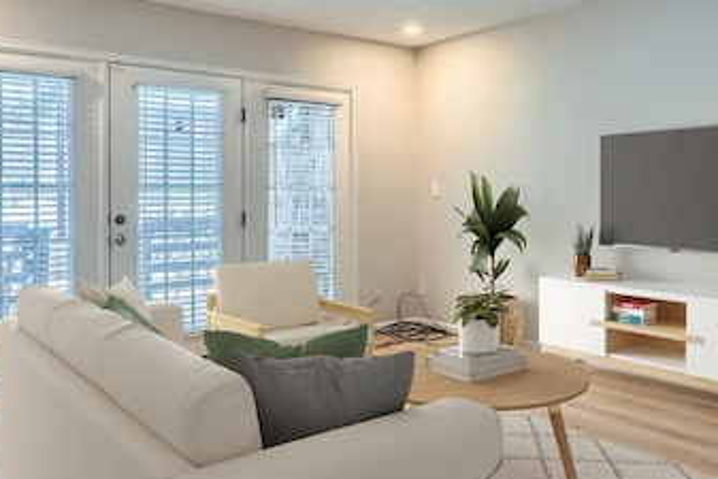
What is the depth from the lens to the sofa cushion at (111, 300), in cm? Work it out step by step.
Edges: (77, 287), (150, 316)
True size parallel to the image plane ≈ 31.4 cm
Size in the image = sqrt((150 - 77)^2 + (316 - 287)^2) = 79 px
Focal length ≈ 690 px
Distance = focal length * true size / size in the image = 690 * 31.4 / 79 = 274.3 cm
